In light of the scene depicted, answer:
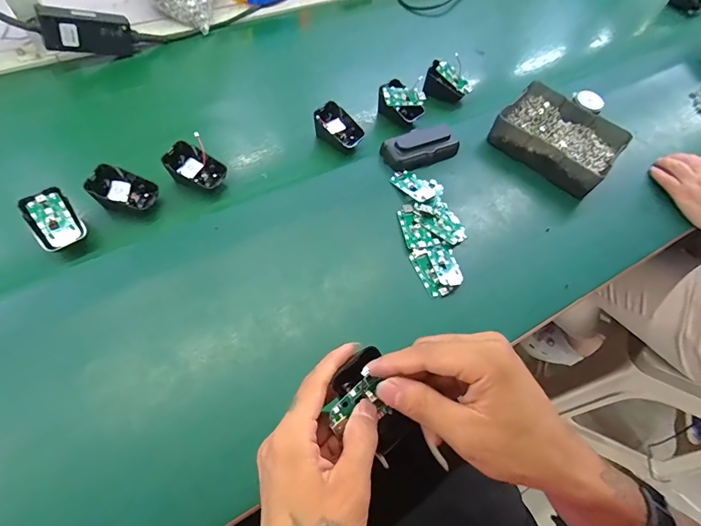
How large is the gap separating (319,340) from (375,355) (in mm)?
131

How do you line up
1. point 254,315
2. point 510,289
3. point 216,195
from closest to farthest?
point 254,315 → point 510,289 → point 216,195

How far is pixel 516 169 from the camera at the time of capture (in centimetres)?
53.6

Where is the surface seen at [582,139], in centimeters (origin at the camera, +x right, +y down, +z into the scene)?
(33.1, -17.5, 53.6)

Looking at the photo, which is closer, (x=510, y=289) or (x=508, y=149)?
(x=510, y=289)

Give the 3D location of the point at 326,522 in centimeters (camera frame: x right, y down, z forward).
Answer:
(-1.3, 13.9, 20.1)

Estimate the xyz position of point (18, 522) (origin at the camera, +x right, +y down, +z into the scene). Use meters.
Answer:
(-0.257, 0.201, 0.291)

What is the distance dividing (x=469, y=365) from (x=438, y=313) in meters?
0.198

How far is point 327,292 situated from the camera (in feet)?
1.348

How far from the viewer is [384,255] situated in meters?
0.441

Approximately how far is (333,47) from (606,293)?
2.324ft

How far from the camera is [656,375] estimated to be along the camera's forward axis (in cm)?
67.5

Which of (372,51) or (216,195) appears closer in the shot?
(216,195)

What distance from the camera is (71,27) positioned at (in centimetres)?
54.1

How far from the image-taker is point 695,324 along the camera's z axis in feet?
1.924

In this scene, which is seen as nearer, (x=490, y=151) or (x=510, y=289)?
(x=510, y=289)

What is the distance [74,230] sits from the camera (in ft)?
1.347

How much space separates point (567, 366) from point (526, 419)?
912 mm

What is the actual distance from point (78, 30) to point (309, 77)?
0.426 meters

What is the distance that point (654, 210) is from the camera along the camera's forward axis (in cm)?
52.4

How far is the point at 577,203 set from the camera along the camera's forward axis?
512 mm

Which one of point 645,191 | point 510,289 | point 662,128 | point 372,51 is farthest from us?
point 372,51

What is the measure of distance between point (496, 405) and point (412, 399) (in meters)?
0.049
